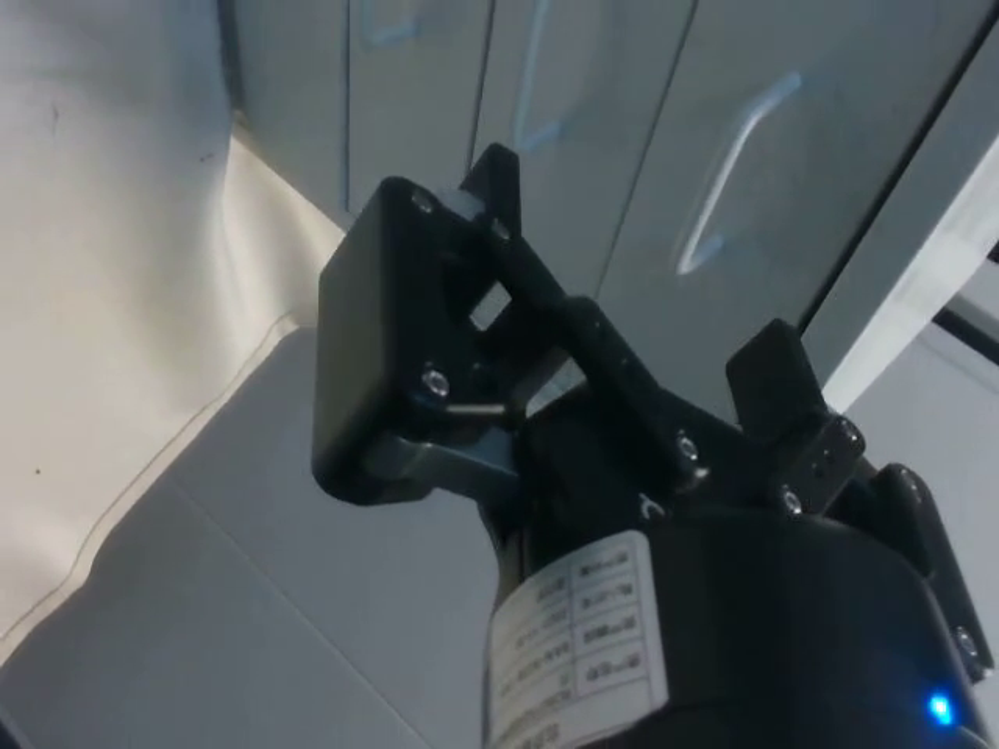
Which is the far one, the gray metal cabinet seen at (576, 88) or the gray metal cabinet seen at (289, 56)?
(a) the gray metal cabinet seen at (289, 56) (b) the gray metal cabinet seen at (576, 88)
a

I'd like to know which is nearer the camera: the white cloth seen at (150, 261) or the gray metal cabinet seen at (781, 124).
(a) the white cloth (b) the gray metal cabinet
b

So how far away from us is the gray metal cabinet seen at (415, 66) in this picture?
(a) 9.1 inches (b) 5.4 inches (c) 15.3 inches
c

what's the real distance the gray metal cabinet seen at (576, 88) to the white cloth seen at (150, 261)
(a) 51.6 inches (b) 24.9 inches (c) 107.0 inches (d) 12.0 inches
d

